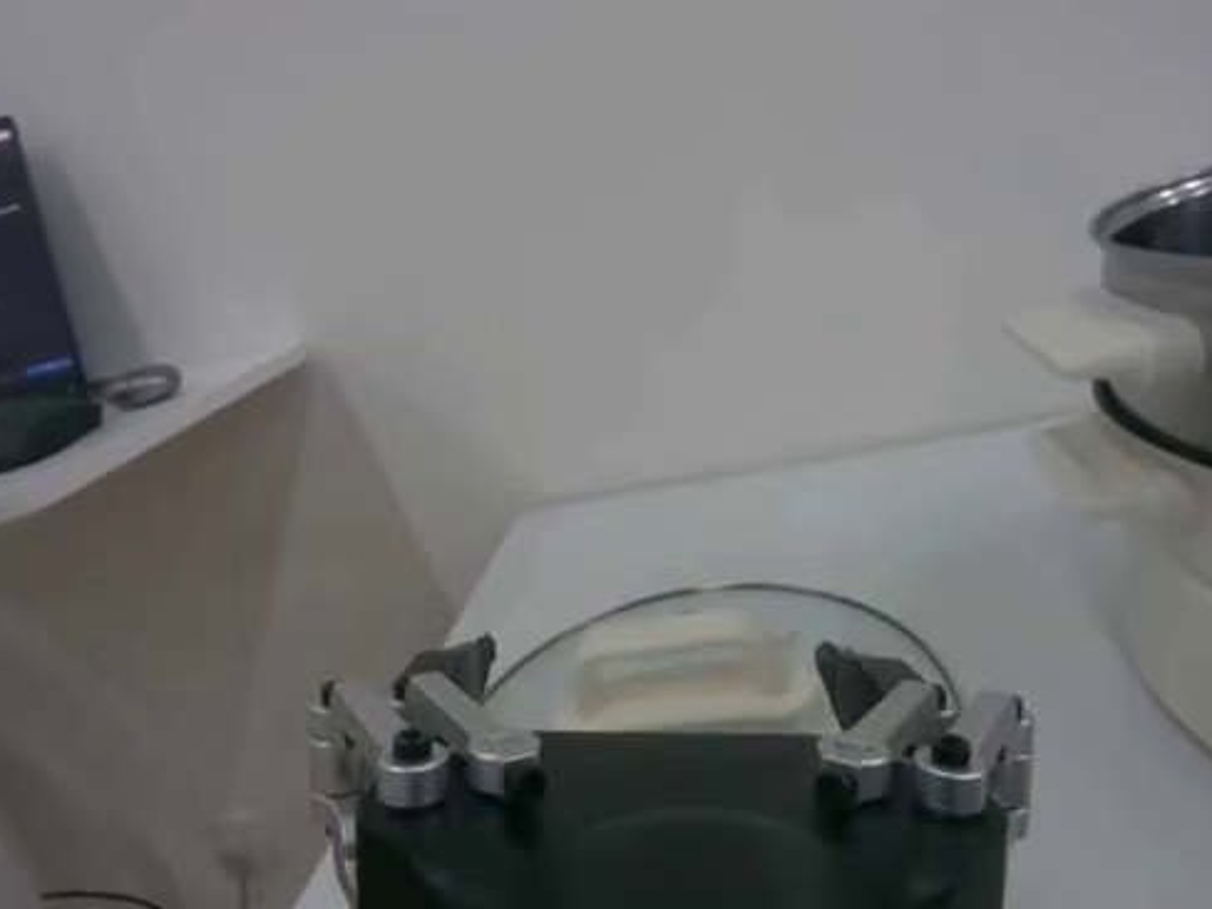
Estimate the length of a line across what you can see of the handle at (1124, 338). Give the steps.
Real size: about 7.5 cm
Endpoints: (1006, 328), (1202, 345)
Apparent size = sqrt((1202 - 1006)^2 + (345 - 328)^2) = 197 px
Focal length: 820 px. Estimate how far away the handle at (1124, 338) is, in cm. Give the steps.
Depth = focal length * real size / apparent size = 820 * 7.5 / 197 = 31.2 cm
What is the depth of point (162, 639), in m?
0.980
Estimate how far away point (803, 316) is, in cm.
71.4
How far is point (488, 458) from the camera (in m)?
0.814
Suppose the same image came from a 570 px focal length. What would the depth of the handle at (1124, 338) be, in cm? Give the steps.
Depth = focal length * real size / apparent size = 570 * 7.5 / 197 = 21.7 cm
